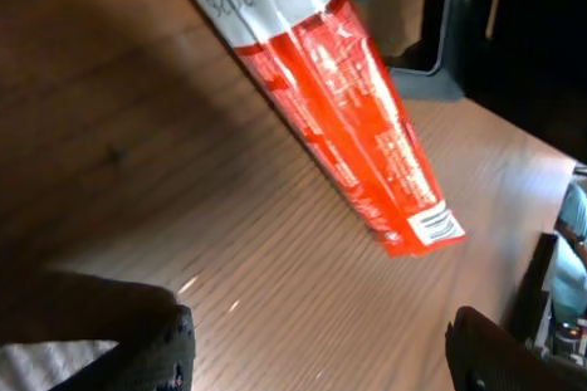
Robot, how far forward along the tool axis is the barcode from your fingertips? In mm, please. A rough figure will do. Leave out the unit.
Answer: 54
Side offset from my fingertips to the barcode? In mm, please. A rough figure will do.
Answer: 43 right
